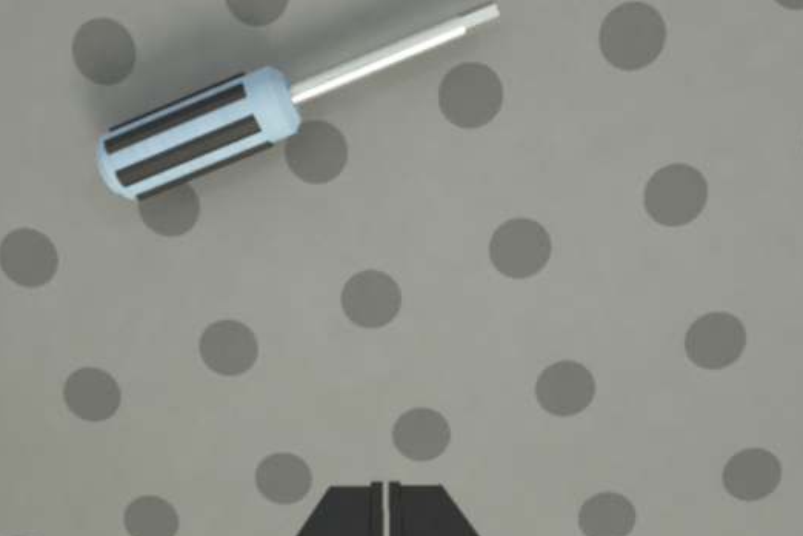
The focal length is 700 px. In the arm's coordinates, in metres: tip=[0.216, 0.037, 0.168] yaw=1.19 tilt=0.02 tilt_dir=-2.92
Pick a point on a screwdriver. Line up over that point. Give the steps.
Screwdriver: at (248, 113)
Where the gripper would land: (386, 301)
Error right in the image ~ -0.035 m
Error up in the image ~ 0.057 m
Image right, in the arm's axes = (cos(yaw), sin(yaw)) = (cos(1.19), sin(1.19)) = (0.372, 0.928)
Image up, in the arm's axes = (-sin(yaw), cos(yaw)) = (-0.928, 0.372)
Move = error right * image right + error up * image up = -0.035 * (0.372, 0.928) + 0.057 * (-0.928, 0.372) = (-0.066, -0.011) m
Target = tip + move = (0.216, 0.037) + (-0.066, -0.011) = (0.150, 0.026) m
Length of the move = sqrt((-0.066)**2 + (-0.011)**2) = 0.067 m
Already lined up (within 0.02 m)? 0.067 >= 0.02, so no
